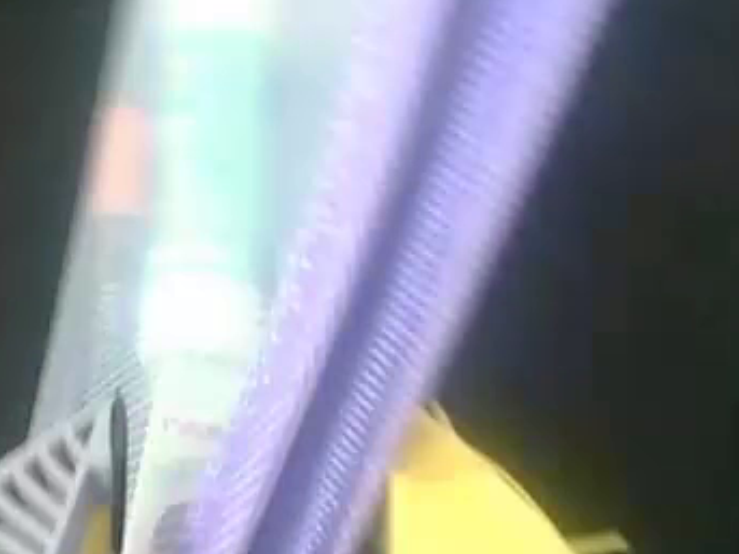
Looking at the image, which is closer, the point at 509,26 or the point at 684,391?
the point at 509,26

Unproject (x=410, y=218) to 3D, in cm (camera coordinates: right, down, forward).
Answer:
(0.4, -0.6, 10.7)

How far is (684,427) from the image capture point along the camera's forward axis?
0.937 ft

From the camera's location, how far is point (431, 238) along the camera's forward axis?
4.21 inches

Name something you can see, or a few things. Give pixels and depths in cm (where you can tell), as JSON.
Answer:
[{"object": "pouch", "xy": [464, 134], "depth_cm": 10.4}, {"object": "stationery", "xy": [194, 177]}]

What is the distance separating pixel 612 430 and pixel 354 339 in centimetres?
19.3

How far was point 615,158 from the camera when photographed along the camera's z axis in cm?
35.9

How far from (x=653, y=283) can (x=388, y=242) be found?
0.753 ft

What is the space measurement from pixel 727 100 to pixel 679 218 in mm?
67

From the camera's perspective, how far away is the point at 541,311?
0.313m

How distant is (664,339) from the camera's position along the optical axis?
30.6 cm

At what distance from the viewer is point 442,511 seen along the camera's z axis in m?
0.103

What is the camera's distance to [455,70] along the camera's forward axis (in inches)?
4.04

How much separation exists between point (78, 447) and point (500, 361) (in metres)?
0.204

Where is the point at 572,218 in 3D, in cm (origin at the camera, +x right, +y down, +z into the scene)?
(6.6, -1.9, 33.9)

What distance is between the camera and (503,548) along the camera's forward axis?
0.324 ft

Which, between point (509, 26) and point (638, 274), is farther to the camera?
point (638, 274)
